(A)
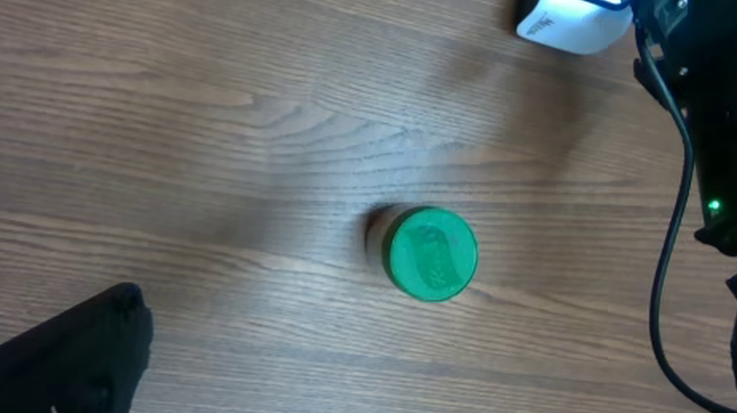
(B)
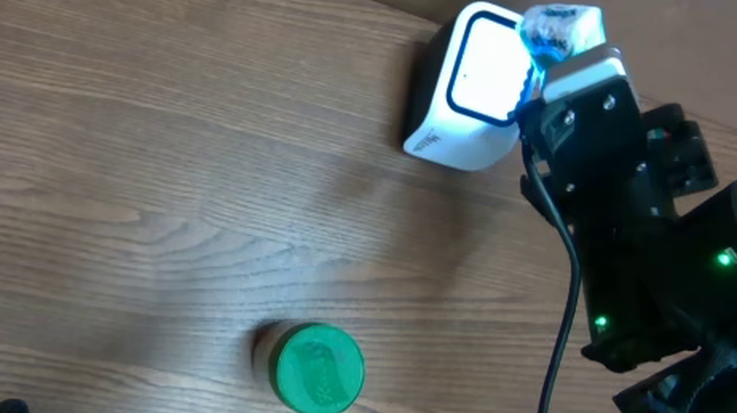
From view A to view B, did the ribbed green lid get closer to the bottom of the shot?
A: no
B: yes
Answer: B
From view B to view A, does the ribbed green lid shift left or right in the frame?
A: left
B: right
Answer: B
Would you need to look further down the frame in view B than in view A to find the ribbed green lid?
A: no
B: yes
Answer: B
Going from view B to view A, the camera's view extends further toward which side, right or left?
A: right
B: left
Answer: B
